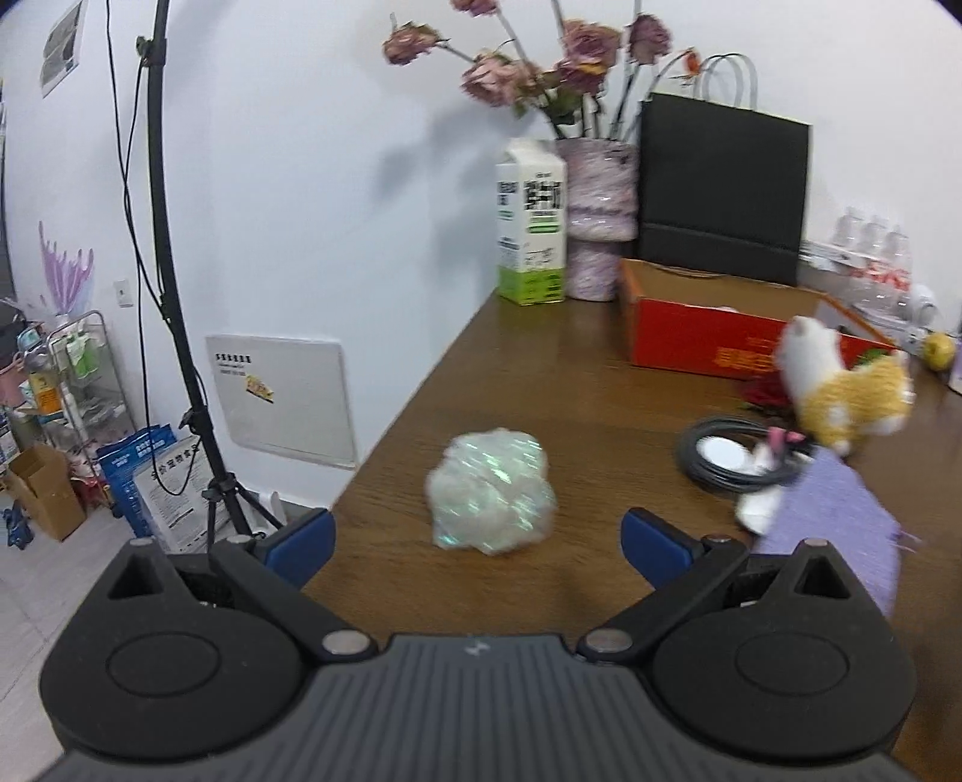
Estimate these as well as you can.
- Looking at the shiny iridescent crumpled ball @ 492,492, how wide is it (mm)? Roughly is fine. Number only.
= 60
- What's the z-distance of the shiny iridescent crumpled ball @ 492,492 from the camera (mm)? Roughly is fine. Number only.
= 205
